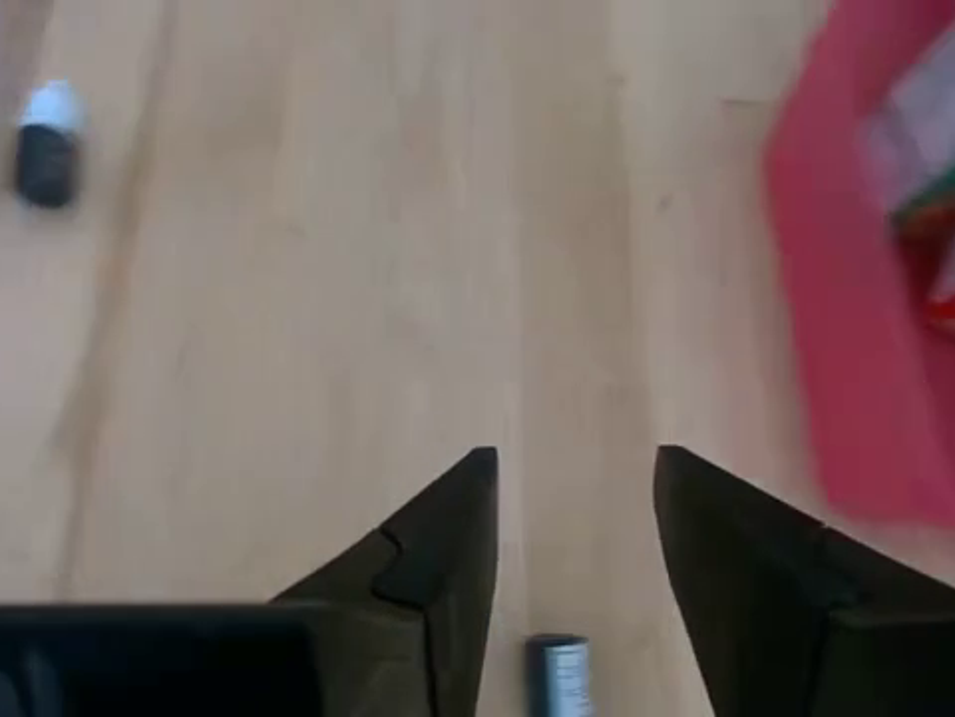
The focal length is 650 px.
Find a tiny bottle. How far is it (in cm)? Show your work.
Pixel: (556, 678)
Opposite edges: (526, 675), (587, 675)
Apparent size = 587 - 526 = 61 px
Physical size ≈ 1.9 cm
Depth = focal length · physical size / apparent size = 650 · 1.9 / 61 = 20.2 cm
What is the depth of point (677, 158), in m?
0.269
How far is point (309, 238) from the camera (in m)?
0.237
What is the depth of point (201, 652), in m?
0.036
